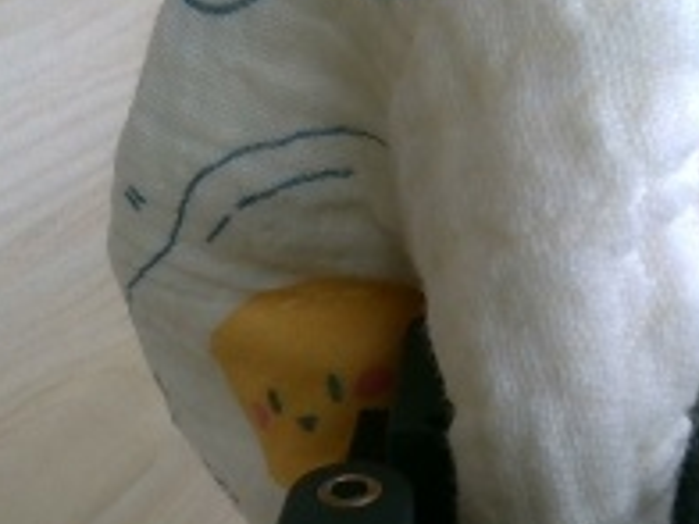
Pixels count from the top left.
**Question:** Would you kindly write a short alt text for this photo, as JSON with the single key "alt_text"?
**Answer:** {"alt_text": "Pale fabric printed with a smiling yellow character and dark blue lines, beside a black gripper on a light wood-grain surface"}

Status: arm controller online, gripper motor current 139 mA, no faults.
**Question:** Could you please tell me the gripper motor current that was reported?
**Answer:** 139 mA

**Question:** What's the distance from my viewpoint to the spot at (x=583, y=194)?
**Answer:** 6.4 centimeters

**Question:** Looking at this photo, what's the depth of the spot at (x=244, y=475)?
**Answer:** 11.1 centimeters

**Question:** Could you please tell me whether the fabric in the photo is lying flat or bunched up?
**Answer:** Bunched up

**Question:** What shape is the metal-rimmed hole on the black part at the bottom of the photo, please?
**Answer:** Round

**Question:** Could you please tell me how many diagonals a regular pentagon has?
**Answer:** A regular pentagon has five diagonals.

